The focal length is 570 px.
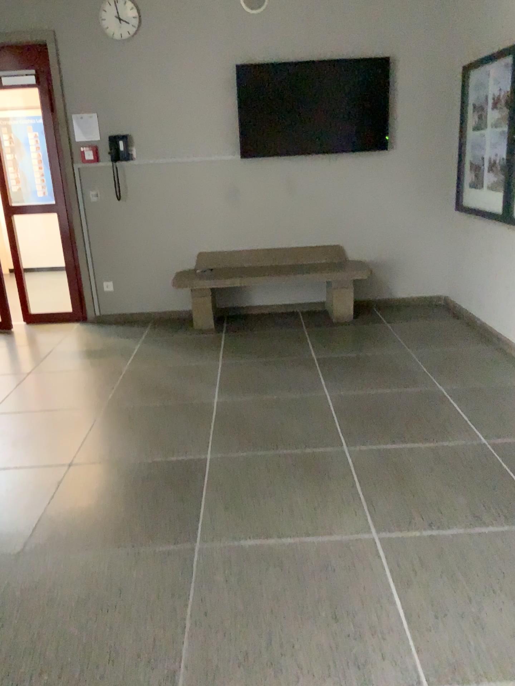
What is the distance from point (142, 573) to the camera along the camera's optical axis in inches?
80.7

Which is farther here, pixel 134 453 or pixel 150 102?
pixel 150 102

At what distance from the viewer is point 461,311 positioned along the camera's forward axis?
478cm

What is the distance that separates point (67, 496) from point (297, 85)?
374cm

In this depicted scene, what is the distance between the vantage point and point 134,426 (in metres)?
3.20

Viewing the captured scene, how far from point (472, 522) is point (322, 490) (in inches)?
24.4

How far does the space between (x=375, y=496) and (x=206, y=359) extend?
201 cm

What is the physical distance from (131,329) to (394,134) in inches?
112

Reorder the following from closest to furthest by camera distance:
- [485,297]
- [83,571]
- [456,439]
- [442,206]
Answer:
[83,571] → [456,439] → [485,297] → [442,206]

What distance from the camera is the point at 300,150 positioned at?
487 centimetres

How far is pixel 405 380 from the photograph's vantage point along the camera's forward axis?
3.63 meters

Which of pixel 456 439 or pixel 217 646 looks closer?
pixel 217 646

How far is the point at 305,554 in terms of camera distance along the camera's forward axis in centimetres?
211

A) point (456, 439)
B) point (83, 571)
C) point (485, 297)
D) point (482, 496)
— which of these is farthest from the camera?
point (485, 297)

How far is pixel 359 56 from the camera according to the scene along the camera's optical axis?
15.6ft

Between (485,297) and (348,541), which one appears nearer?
(348,541)

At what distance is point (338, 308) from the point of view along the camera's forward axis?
4707 millimetres

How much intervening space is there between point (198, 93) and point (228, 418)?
3.01 meters

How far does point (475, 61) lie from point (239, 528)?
3.79 metres

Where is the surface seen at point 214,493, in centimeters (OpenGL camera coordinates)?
(-19, -70, -253)

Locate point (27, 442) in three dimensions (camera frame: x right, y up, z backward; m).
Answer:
(-1.24, -0.58, -3.07)

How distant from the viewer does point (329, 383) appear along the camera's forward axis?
366cm

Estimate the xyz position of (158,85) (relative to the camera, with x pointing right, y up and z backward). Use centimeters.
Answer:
(-84, 213, -486)
